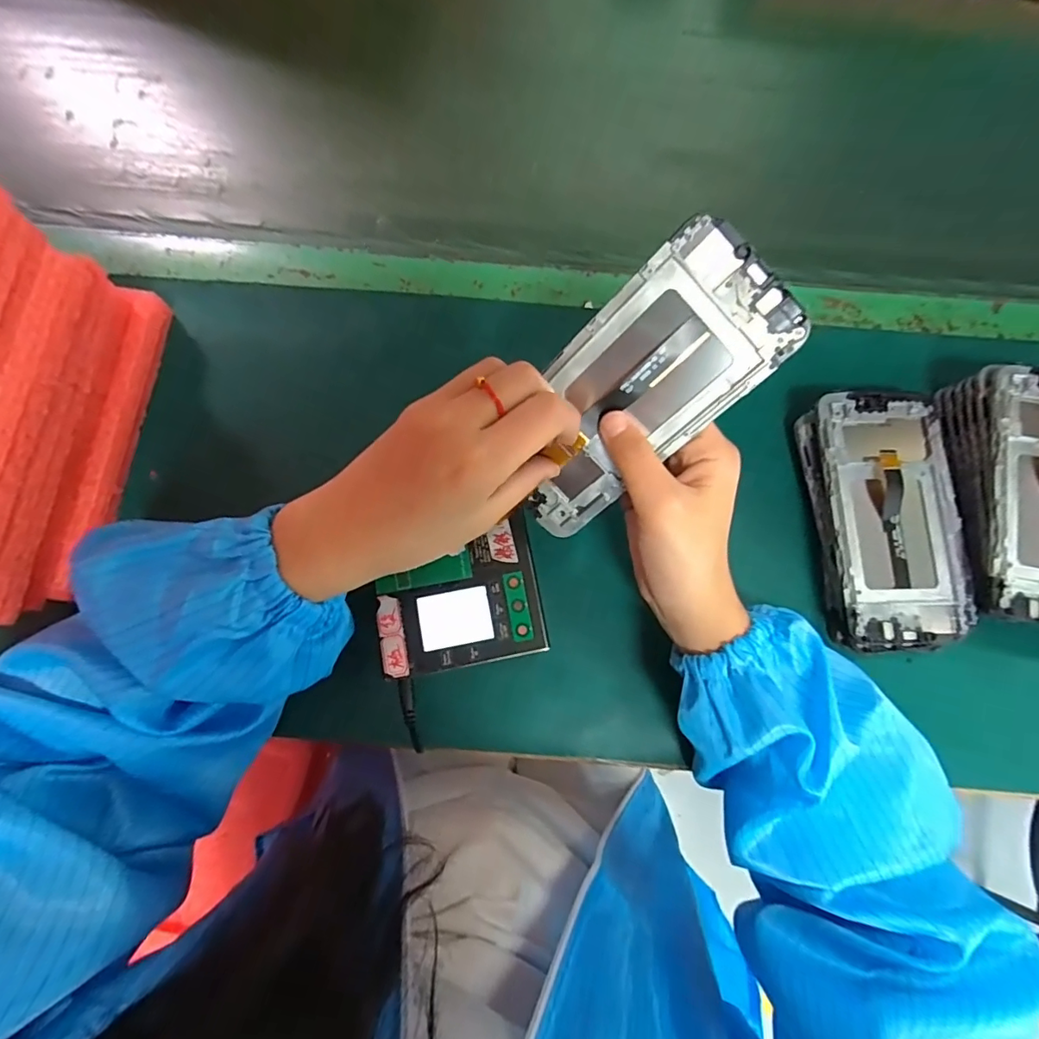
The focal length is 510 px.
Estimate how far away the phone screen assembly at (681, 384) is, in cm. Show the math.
Opposite edges: (535, 516), (790, 293)
Real span ≈ 16.7 cm
Span in the image = √((790 − 535)² + (516 − 293)²) = 339 px
Depth = focal length × real span / span in the image = 510 × 16.7 / 339 = 25.1 cm
